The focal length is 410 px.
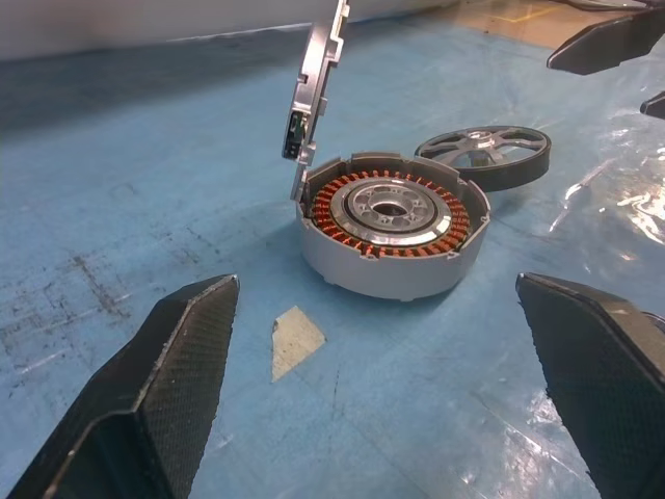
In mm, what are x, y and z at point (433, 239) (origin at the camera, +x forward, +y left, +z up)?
(187, -45, 5)

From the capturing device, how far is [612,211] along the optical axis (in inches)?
10.14

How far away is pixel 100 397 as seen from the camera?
59mm

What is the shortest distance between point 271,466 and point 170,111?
0.314m

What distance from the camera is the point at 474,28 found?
0.646 metres

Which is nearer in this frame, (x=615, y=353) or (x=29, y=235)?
(x=615, y=353)

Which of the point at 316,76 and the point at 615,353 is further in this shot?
the point at 316,76

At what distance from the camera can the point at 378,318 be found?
185 mm

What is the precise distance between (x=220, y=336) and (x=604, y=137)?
14.64 inches

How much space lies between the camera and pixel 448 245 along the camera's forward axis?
0.185m

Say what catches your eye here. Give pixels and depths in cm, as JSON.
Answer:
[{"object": "small pale scrap", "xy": [296, 334], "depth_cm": 17.7}]

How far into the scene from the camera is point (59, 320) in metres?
0.175

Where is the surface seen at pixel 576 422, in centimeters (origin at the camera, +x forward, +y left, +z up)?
(8.0, -4.8, -3.4)

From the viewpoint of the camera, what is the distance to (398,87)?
1.373 feet

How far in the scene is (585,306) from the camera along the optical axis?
0.249 feet

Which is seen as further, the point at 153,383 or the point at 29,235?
the point at 29,235

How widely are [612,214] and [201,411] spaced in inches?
10.69

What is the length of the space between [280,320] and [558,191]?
0.693ft
